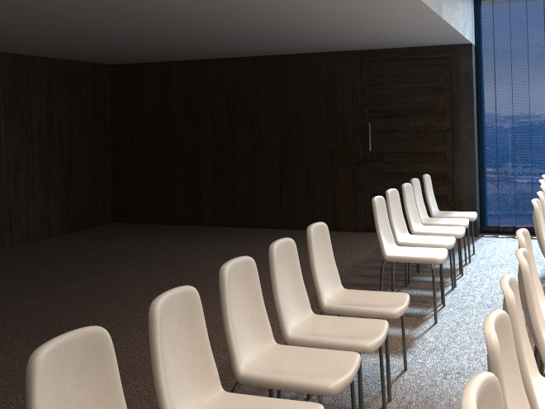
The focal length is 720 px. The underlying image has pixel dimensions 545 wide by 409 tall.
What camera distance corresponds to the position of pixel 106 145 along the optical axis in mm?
11054

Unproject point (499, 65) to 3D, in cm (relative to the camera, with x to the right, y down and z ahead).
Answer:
(291, -178, 922)

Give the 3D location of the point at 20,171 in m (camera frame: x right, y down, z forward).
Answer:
(-3.26, -0.43, 9.30)

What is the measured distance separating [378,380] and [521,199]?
5.67m

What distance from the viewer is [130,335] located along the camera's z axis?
210 inches

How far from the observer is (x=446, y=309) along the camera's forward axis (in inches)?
233

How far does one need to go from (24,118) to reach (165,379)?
296 inches

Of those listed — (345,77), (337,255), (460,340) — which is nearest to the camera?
(460,340)

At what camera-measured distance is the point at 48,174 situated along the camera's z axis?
387 inches

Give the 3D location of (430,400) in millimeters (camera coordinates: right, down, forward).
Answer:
(845, 1034, 4080)

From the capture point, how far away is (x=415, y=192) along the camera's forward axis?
25.0ft

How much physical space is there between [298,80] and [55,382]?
27.0 feet

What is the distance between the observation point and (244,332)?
10.9ft

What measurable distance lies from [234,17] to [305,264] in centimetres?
279

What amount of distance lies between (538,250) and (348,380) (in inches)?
234

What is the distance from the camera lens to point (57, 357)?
2133 millimetres

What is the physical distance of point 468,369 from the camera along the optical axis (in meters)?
4.54

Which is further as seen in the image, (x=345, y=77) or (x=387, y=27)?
(x=345, y=77)

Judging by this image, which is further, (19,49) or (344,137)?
(344,137)

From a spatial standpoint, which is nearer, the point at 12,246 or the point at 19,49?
the point at 19,49

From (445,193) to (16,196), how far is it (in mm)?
5520

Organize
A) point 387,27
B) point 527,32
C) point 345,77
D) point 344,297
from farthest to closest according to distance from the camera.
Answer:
point 345,77
point 527,32
point 387,27
point 344,297

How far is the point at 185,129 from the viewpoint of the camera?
1072 cm
